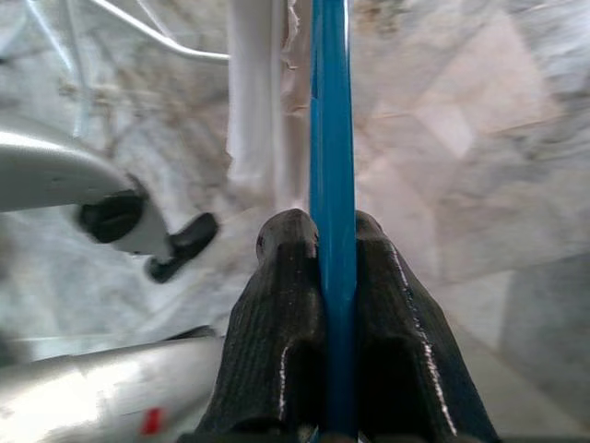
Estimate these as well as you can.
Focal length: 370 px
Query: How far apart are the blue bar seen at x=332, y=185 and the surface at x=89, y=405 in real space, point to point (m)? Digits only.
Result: 0.268
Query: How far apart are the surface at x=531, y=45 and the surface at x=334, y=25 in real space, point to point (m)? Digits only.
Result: 1.042
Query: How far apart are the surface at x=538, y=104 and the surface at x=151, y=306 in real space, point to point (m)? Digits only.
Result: 0.961
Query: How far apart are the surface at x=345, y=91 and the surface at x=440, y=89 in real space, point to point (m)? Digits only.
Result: 0.896
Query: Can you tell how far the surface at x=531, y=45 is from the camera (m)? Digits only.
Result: 0.879
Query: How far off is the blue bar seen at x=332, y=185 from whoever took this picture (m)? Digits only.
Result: 0.068
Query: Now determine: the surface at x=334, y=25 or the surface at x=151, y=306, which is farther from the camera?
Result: surface at x=151, y=306
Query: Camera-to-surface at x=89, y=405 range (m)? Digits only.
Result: 0.252
